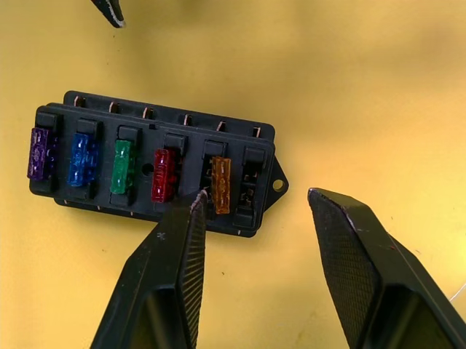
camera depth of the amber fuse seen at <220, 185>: 11 cm
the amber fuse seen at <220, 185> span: 2 cm
